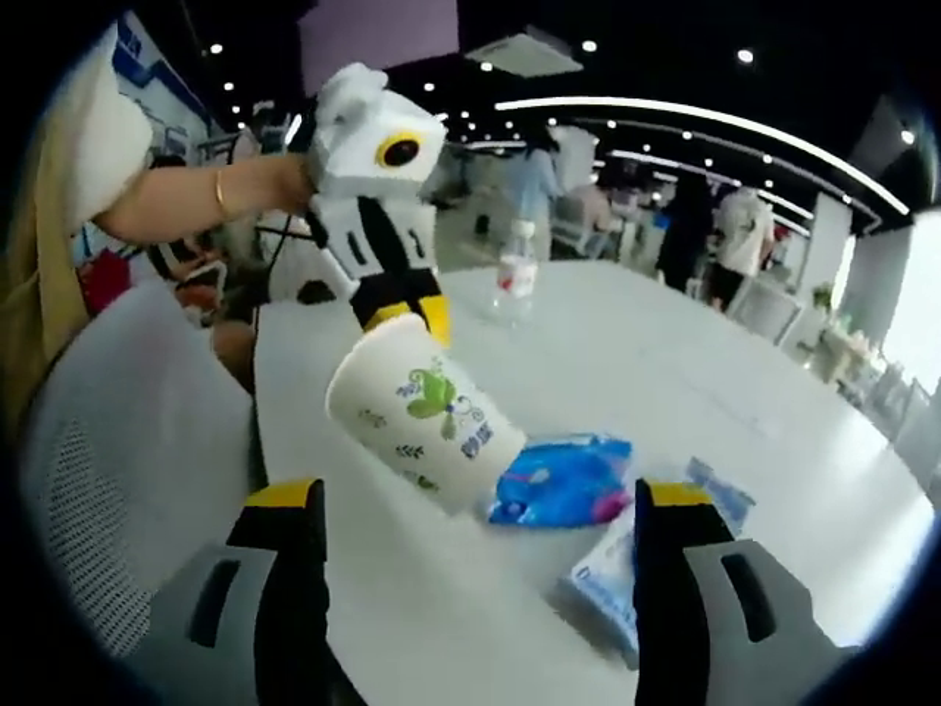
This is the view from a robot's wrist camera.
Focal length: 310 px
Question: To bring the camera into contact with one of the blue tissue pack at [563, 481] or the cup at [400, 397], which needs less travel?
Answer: The cup.

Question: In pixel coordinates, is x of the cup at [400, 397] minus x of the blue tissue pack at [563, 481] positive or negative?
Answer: Negative.

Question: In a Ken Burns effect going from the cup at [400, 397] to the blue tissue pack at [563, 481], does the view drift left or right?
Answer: Right.

